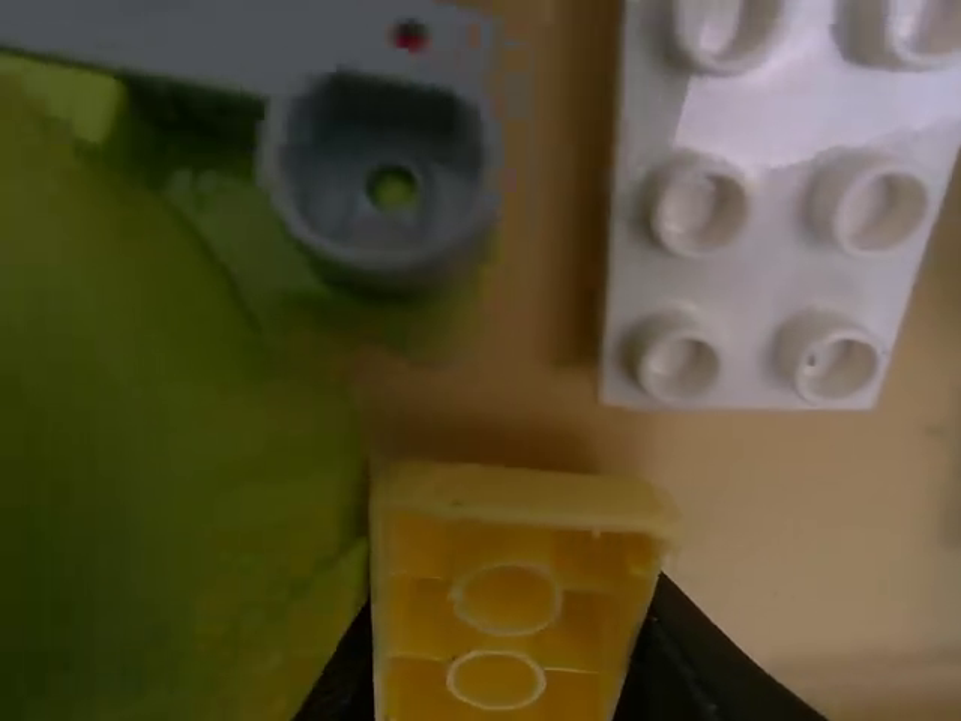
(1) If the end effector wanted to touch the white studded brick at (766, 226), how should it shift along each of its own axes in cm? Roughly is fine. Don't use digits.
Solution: three centimetres to the right, six centimetres up, one centimetre back
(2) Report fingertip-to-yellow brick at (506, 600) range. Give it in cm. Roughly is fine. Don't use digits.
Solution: three centimetres
